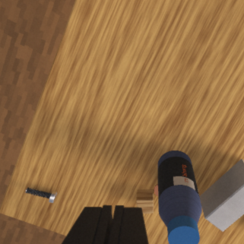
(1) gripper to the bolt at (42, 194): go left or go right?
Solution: left
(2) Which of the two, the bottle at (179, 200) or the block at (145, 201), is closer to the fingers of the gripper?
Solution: the bottle
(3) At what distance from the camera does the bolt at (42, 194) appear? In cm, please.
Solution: 37.4 centimetres
